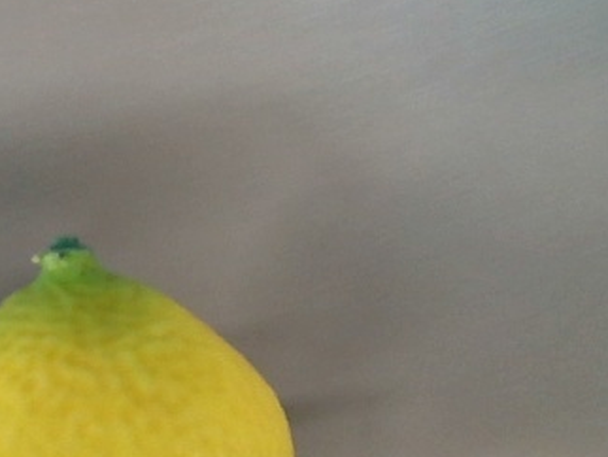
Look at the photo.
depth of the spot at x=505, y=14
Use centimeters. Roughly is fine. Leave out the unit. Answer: 19
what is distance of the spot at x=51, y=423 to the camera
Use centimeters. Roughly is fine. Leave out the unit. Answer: 9
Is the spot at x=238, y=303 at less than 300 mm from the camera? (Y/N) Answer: Y
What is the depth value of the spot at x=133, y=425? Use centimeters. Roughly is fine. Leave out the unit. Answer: 9
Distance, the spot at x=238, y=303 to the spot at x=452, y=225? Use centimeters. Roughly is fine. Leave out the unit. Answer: 6
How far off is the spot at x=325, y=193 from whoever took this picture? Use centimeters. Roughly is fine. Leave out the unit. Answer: 20
